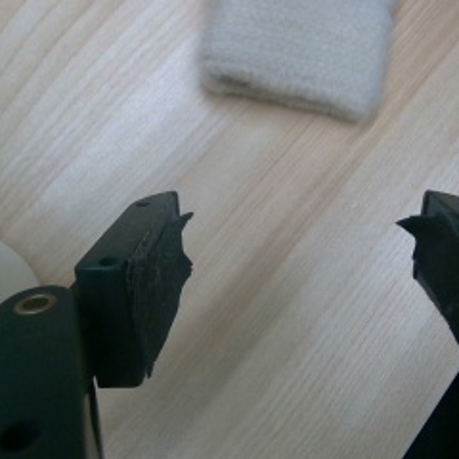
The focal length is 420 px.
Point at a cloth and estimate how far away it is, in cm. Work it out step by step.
Position in the image: (295, 52)
Edges: (203, 42), (385, 62)
Size in pixels = √((385 - 203)² + (62 - 42)²) = 183 px
Physical size ≈ 7.9 cm
Depth = focal length × physical size / size in pixels = 420 × 7.9 / 183 = 18.1 cm
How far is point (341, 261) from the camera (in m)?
0.17
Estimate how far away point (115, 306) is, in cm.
7.5
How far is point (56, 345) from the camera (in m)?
0.06
